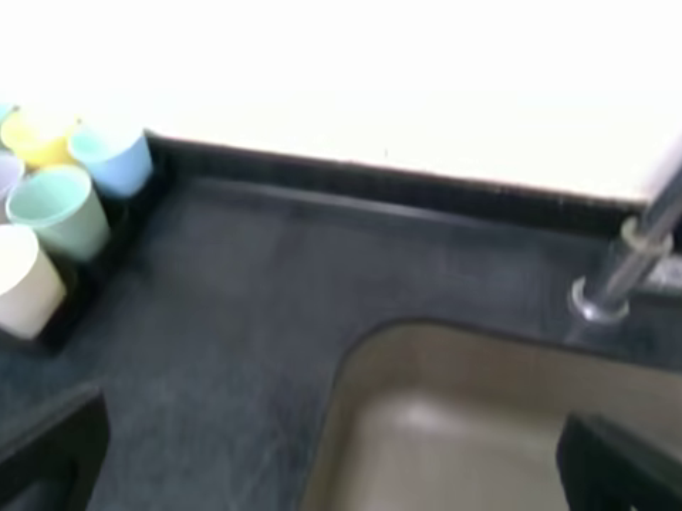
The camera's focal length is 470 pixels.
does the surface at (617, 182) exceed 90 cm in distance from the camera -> no
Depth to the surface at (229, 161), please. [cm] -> It's roughly 53 cm from the lens.
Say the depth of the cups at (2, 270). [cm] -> 37 cm.
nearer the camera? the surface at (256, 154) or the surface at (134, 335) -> That's the surface at (134, 335).
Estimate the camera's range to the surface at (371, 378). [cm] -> I'd say 39 cm.
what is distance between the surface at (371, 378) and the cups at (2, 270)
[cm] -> They're about 32 cm apart.
